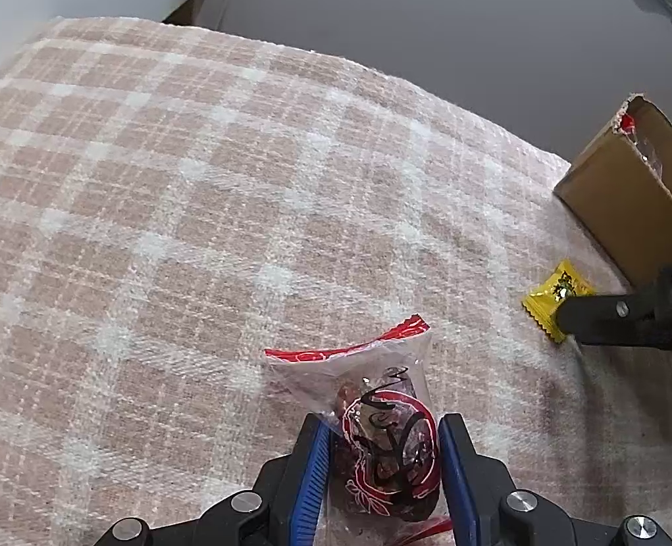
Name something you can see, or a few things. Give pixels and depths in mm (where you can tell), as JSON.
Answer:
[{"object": "plaid cloth", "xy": [129, 252], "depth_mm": 136}, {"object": "red-trimmed clear packet", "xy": [386, 443]}]

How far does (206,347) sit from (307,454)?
0.06 meters

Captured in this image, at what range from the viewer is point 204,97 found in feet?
0.60

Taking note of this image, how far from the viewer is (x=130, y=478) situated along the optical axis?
10.1 cm

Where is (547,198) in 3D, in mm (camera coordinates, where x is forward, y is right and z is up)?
(222, 128, 49)

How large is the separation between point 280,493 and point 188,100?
0.583 ft

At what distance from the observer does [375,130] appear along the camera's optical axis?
0.20 meters

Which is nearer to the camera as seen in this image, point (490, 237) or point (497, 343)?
point (497, 343)

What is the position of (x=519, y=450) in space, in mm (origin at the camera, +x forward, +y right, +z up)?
(140, 73, -71)

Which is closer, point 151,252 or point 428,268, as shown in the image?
point 151,252

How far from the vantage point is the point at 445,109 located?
0.764 ft

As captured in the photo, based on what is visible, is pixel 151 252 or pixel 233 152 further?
pixel 233 152

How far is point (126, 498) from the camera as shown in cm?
9.7

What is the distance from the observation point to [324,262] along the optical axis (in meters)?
0.16

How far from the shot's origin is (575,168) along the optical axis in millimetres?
209

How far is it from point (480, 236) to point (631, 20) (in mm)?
606

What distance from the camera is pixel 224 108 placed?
181 millimetres

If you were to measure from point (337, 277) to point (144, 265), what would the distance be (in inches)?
2.88
